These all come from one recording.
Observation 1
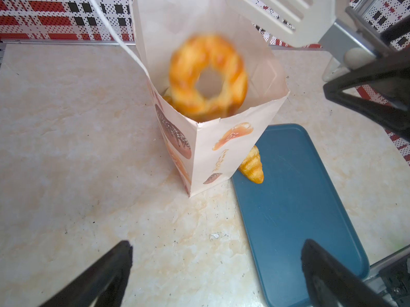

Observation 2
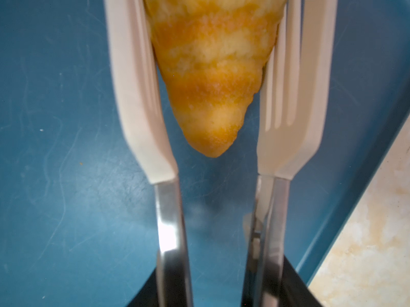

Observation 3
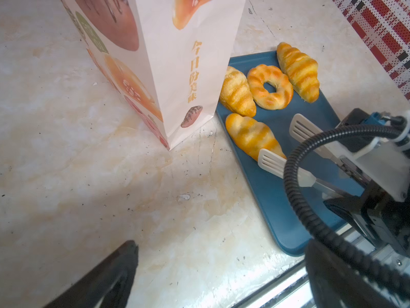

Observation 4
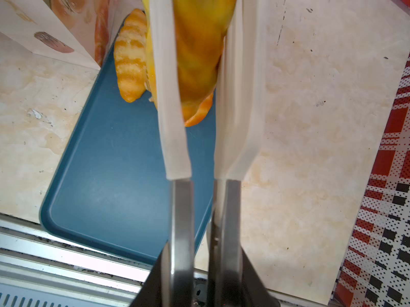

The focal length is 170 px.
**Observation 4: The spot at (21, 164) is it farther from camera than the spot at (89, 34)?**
Yes

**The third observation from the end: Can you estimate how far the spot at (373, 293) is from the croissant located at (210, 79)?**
It comes to 11.4 inches.

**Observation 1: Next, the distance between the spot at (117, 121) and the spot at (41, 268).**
Approximately 11.2 inches.

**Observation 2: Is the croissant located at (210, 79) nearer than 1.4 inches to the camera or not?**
No

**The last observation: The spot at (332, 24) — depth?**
About 15.4 inches from the camera.

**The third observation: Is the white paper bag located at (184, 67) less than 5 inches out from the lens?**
No

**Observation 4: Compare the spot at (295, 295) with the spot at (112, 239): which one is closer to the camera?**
That would be the spot at (112, 239).

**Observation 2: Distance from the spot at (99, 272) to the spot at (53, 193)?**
Around 2.4 inches, point to point.

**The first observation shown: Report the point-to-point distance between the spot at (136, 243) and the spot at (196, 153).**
I get 9.6 inches.

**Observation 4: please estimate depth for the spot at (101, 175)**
11.4 inches from the camera.

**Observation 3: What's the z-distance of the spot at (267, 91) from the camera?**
Around 13.3 inches.

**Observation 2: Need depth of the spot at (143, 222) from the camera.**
About 4.9 inches.

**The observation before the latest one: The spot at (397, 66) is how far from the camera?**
About 19.7 inches from the camera.

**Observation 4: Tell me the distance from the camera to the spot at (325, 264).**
Roughly 16.3 inches.

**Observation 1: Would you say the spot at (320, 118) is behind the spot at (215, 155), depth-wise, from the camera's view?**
Yes

